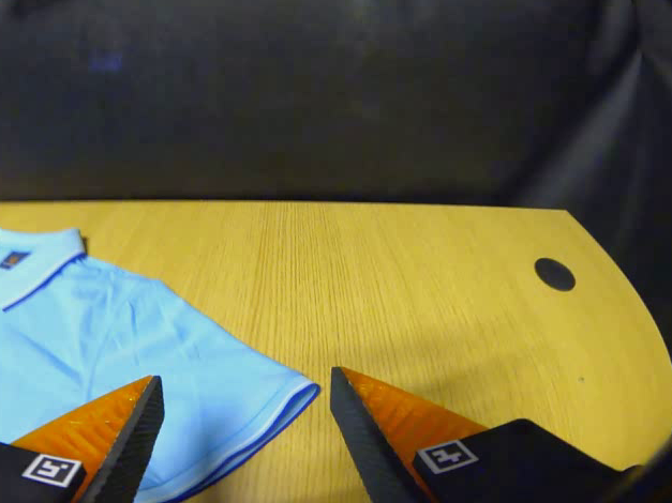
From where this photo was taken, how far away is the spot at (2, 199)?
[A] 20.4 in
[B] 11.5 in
B
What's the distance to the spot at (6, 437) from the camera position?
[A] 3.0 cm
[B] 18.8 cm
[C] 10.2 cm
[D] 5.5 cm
C
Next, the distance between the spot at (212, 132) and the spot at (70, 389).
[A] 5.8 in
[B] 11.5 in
B
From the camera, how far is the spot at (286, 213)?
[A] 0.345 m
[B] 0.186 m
A
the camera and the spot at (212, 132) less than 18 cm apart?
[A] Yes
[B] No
B
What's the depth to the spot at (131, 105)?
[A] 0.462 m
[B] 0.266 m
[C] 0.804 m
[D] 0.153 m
B
